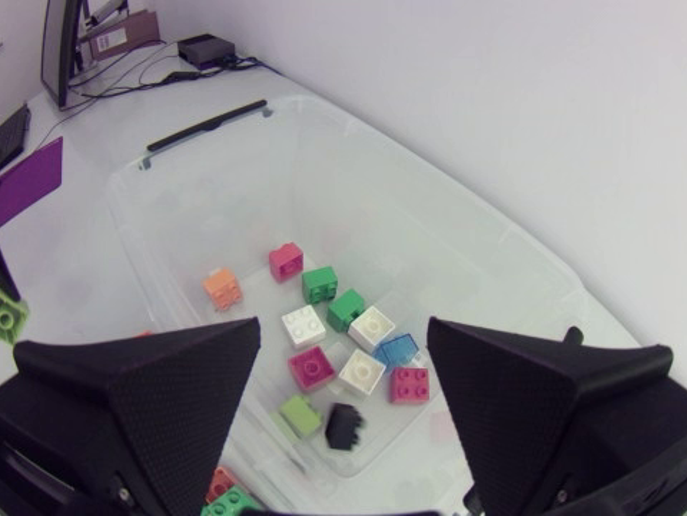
Tell me the distance between the camera and the point at (364,310).
A: 31 cm B: 62 cm
A

how far apart the point at (348,32) and the point at (412,161)
A: 45 cm B: 106 cm C: 69 cm
A

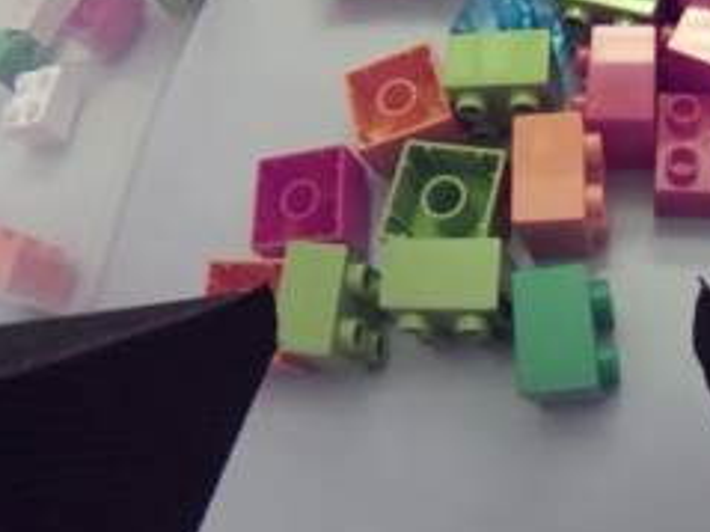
Tell me the distance between the camera and the point at (503,527).
A: 18 cm B: 32 cm
A

how far apart the point at (548,310) and the point at (470,218)
A: 1 cm B: 4 cm C: 8 cm D: 2 cm
B

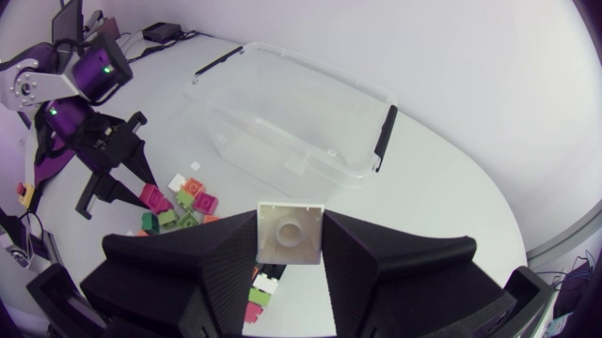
Tell me the distance between the camera and the point at (175,28).
A: 74 cm B: 199 cm C: 121 cm
A

how far apart the point at (175,28) and the point at (345,104)
A: 89 cm B: 42 cm C: 20 cm
A

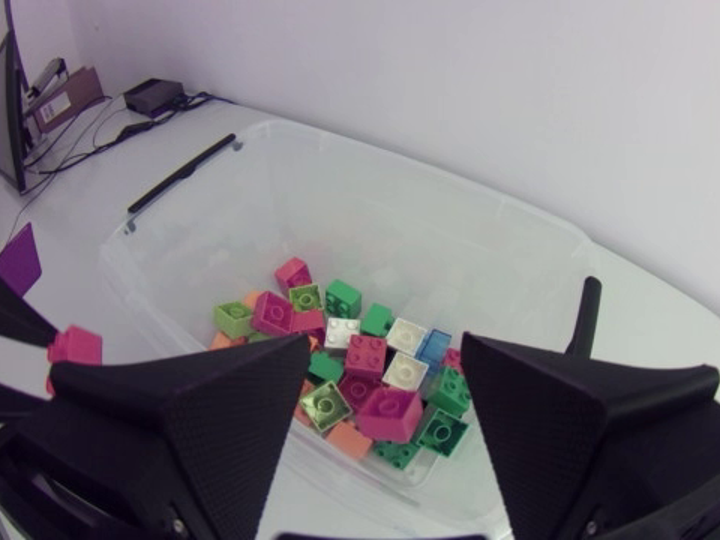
Tell me the distance between the camera and the point at (515,323).
A: 12 cm B: 24 cm
B

how far apart the point at (297,152) and the point at (453,348)
A: 22 cm B: 44 cm C: 86 cm D: 169 cm
A

